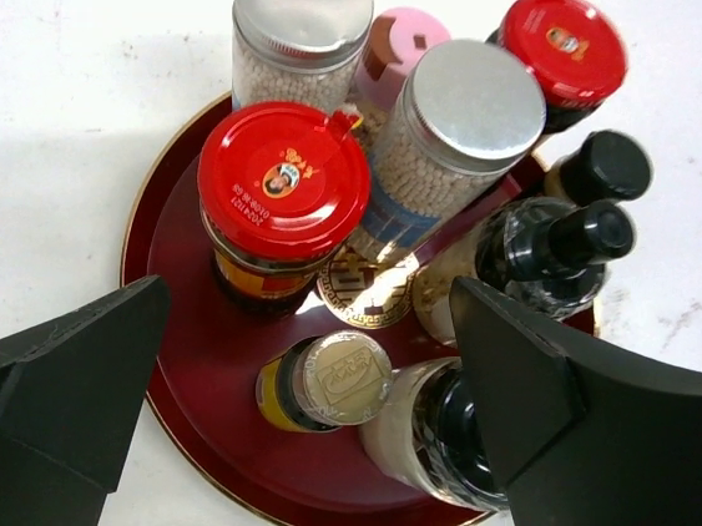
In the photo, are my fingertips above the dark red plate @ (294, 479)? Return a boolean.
True.
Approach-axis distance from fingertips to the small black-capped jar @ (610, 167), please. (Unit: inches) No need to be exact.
Approximately 4 in.
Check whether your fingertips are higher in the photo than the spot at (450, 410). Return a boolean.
True.
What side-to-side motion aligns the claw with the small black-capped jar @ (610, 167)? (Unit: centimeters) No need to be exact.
Best guess: 16 cm to the right.
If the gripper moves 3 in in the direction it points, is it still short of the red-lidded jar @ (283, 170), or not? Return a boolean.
false
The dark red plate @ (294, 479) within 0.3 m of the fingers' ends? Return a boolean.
true
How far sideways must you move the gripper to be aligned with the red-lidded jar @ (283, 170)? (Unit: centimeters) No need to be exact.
Just about 1 cm to the left.
